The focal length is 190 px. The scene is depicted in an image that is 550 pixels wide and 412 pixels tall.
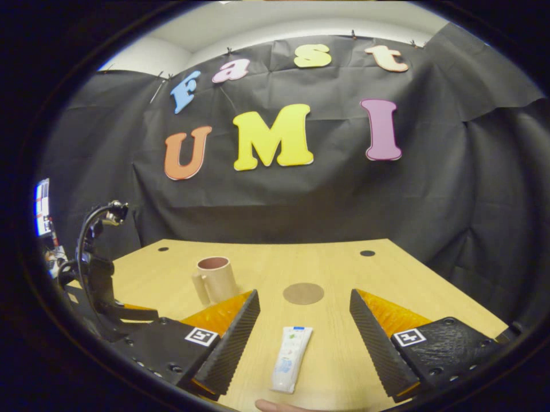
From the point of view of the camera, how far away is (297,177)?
73.4 cm

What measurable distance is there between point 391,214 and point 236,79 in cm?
114.5

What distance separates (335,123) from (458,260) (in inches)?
35.28

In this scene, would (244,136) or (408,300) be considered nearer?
(408,300)

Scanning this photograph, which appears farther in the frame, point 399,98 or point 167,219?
point 167,219

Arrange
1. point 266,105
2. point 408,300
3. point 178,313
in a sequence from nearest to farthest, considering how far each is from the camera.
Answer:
point 408,300 < point 178,313 < point 266,105

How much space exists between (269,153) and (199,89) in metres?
0.818

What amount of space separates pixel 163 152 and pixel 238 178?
62.6 centimetres

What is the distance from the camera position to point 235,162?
32.13 inches

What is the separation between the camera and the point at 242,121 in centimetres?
80.8

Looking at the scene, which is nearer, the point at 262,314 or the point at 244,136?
the point at 262,314

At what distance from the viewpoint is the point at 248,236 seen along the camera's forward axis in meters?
0.804

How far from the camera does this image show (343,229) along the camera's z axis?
69.9 cm

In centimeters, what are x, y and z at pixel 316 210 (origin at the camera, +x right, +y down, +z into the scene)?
(16.6, 2.2, 72.1)

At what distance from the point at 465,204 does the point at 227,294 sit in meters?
0.898

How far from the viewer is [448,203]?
0.483 m

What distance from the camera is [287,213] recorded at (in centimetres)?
75.4

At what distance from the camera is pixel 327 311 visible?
285mm

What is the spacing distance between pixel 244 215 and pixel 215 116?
63.8cm

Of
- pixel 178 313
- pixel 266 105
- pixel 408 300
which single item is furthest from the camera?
pixel 266 105

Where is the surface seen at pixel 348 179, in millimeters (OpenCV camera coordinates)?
(279, -120, 662)

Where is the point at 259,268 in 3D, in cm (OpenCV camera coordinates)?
(-5.0, 20.3, 50.7)

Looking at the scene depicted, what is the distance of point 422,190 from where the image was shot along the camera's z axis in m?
0.545
